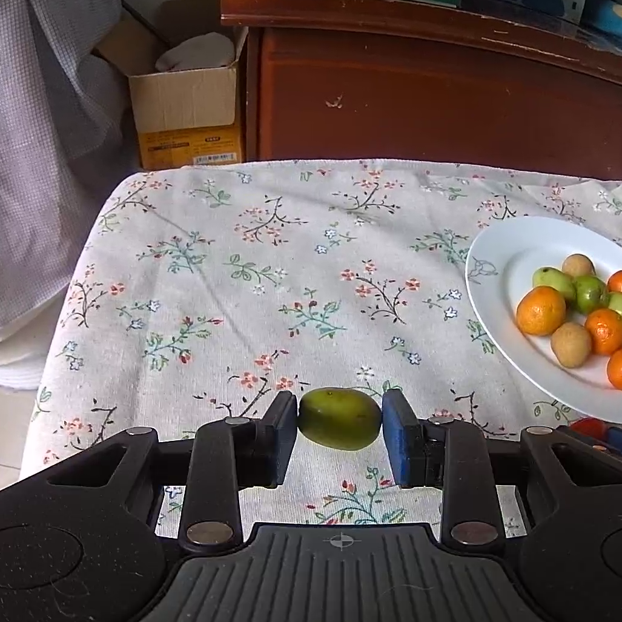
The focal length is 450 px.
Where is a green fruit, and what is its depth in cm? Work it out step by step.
Pixel: (343, 419)
Edge pixels: (337, 449), (341, 388)
Size in pixels = √((341 − 337)² + (449 − 388)²) = 61 px
Physical size ≈ 2.0 cm
Depth = focal length × physical size / size in pixels = 450 × 2.0 / 61 = 14.8 cm
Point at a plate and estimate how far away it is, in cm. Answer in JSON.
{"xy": [505, 255], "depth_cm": 33.4}
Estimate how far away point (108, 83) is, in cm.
41.4
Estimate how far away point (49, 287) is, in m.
0.473
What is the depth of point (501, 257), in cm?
33.0
